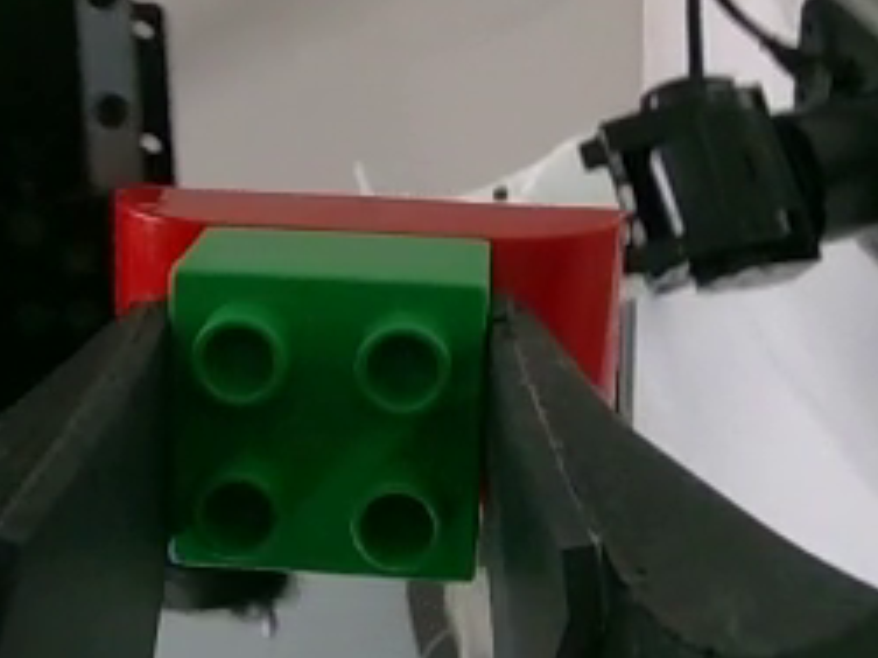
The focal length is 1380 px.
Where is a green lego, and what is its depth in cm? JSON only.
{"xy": [327, 344], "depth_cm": 13.1}
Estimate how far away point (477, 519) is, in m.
0.133
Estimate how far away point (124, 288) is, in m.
0.167
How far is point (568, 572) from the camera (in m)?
0.077
